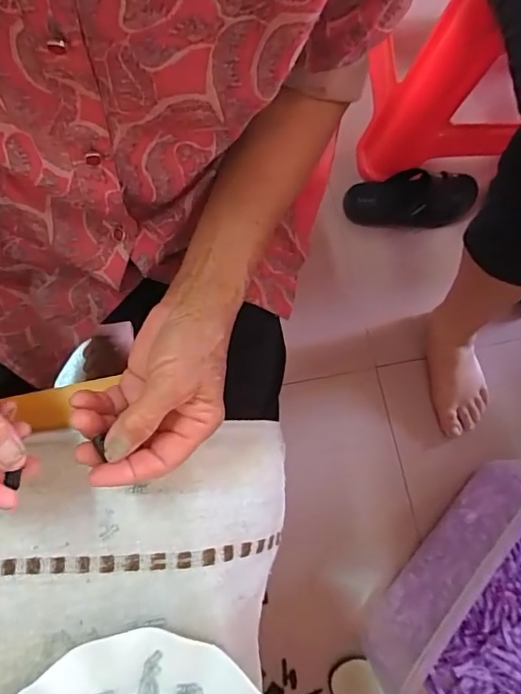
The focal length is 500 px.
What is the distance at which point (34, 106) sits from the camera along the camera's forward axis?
0.293 metres

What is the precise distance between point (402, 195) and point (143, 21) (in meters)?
0.746

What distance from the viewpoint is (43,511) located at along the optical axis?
13.86 inches

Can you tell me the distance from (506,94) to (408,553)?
3.084 ft

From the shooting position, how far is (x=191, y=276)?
0.348 m

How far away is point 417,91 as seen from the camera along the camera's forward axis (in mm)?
787

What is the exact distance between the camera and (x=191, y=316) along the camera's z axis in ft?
1.054

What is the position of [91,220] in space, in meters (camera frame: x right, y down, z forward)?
(-0.134, -0.100, 0.382)

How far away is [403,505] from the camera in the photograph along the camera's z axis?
860mm

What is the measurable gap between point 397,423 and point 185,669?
24.85 inches

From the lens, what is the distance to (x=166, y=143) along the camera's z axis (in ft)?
1.101

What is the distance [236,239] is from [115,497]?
0.204 meters

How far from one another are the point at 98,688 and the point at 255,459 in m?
0.186

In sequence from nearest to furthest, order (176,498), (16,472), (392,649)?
(16,472) < (176,498) < (392,649)

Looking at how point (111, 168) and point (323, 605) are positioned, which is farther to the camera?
point (323, 605)

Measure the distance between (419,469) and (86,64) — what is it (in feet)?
2.604

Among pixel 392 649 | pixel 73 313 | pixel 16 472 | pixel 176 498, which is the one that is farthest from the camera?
pixel 392 649

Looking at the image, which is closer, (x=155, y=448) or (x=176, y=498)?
(x=155, y=448)

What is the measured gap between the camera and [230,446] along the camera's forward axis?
403mm

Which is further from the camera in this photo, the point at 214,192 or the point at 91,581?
the point at 214,192

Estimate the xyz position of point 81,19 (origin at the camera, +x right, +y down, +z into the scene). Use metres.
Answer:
(-0.089, -0.163, 0.237)

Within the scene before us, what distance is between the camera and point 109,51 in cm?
25.9

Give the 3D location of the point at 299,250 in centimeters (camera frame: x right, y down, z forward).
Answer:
(3.6, -9.3, 47.4)
